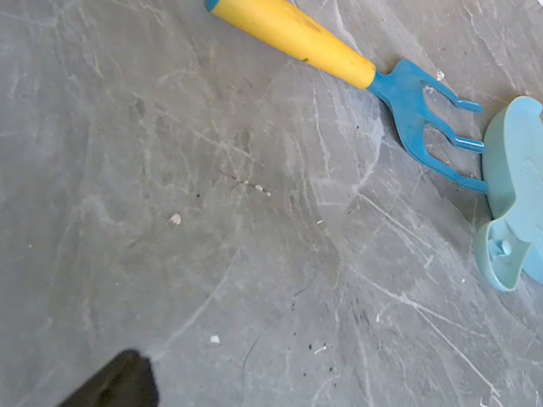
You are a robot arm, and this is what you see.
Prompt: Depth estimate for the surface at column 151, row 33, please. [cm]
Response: 22.1 cm

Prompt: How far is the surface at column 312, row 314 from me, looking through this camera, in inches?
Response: 9.5 in

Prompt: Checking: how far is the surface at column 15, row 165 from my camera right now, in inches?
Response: 7.5 in

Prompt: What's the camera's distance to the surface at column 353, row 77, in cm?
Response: 25.9 cm

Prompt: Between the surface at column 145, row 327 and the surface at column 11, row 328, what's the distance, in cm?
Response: 4.3 cm

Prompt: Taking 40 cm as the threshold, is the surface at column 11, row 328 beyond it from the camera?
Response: no

